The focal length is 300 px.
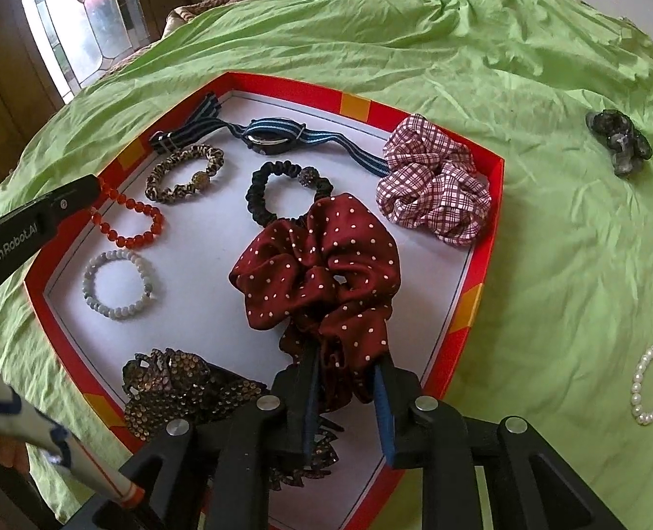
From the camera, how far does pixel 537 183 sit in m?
0.201

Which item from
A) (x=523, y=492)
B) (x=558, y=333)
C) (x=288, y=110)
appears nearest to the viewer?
(x=523, y=492)

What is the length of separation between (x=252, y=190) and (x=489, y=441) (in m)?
0.179

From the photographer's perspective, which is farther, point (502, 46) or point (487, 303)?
point (502, 46)

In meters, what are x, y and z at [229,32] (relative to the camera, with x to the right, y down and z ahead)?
(-0.156, -0.358, 0.338)

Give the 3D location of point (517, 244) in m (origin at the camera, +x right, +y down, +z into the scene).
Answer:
(0.130, -0.014, 0.172)

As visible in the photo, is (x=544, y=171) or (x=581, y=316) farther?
(x=544, y=171)

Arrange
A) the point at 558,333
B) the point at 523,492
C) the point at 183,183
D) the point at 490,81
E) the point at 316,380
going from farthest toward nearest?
the point at 490,81 → the point at 183,183 → the point at 558,333 → the point at 316,380 → the point at 523,492

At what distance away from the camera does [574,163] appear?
214 mm

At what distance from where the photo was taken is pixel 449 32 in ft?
1.023

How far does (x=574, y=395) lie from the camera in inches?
4.79

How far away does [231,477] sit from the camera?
0.050 m

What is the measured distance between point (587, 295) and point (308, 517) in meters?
0.223

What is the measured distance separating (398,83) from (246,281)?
0.905ft

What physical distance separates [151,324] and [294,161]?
146 millimetres

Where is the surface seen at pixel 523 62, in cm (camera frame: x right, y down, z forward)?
(27.5, -29.2, 28.0)

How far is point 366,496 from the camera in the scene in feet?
0.338

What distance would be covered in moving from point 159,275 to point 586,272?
0.296 metres

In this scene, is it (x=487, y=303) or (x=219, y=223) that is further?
(x=219, y=223)

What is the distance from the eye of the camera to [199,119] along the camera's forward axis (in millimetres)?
212

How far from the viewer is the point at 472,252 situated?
0.167 metres

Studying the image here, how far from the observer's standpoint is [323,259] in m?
0.126

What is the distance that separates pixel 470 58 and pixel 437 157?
30.4 centimetres
